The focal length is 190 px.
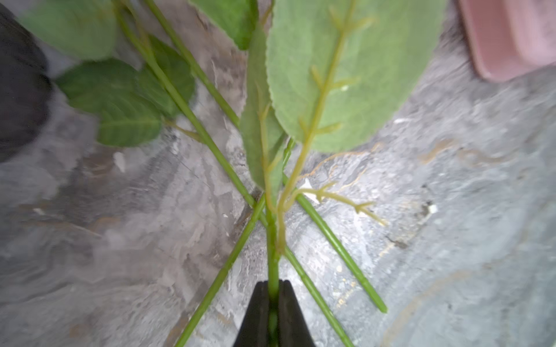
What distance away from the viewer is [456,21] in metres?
0.140

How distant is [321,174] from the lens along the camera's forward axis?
13.8 centimetres

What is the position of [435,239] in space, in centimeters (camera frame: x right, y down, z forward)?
(12.0, 4.3, 14.4)

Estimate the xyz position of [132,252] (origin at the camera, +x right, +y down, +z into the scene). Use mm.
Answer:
(-96, 48, 133)

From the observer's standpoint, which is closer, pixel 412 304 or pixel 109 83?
pixel 109 83

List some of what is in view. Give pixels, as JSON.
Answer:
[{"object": "single green stem", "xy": [272, 255]}]

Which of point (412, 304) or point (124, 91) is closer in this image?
point (124, 91)

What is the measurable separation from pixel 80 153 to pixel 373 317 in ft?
0.759

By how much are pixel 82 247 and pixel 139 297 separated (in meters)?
0.049

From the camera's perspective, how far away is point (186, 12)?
12.9cm

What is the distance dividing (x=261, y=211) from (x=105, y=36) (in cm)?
13.3

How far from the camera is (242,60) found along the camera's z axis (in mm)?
132

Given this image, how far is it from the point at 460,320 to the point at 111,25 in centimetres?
29.8

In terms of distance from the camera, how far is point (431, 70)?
0.140 meters

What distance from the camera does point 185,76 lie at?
0.127 meters

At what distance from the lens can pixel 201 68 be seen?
130mm

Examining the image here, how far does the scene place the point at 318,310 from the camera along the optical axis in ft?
0.460
